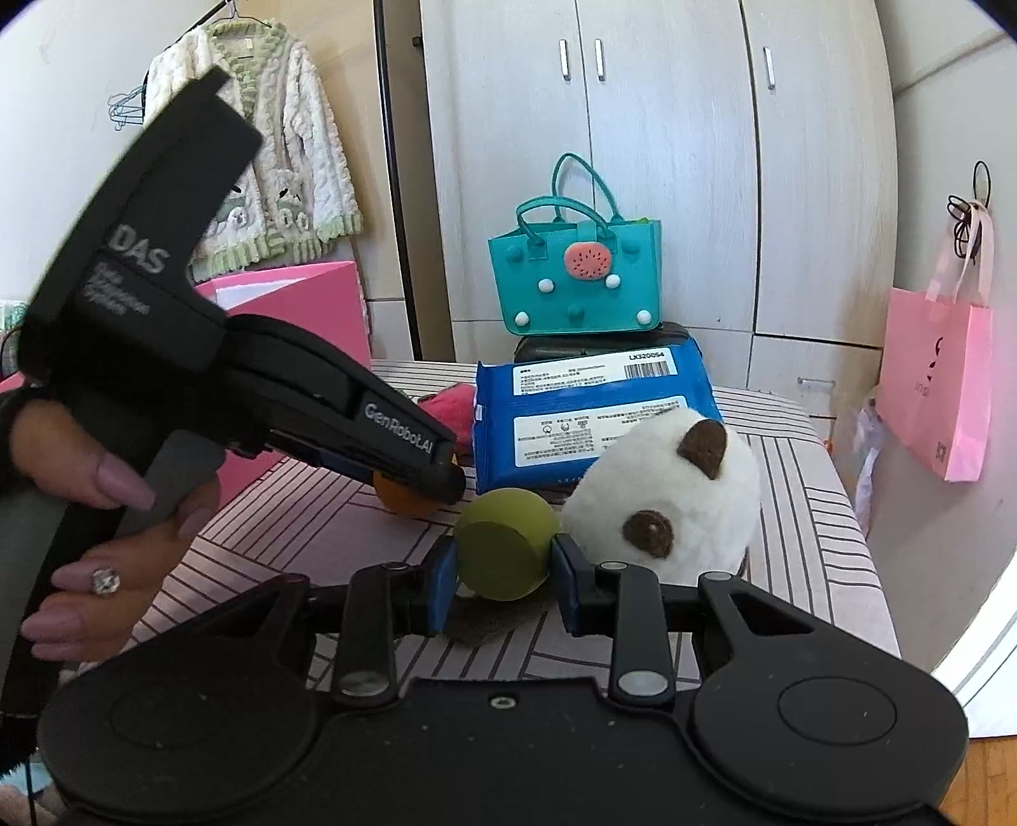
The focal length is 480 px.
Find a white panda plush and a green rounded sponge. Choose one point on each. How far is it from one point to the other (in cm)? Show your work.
White panda plush: at (666, 502), depth ≈ 14.6 cm
Green rounded sponge: at (505, 544), depth ≈ 14.3 cm
Gap across the image ≈ 5.3 cm
Depth gap = 14.6 - 14.3 = 0.3 cm
Total distance = √(gap across the image² + depth gap²) = √(5.3² + 0.3²) = 5.3 cm
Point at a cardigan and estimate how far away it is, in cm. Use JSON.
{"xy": [274, 160], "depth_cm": 86.6}
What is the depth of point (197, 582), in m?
0.195
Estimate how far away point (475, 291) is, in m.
1.051
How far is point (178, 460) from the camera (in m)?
0.115
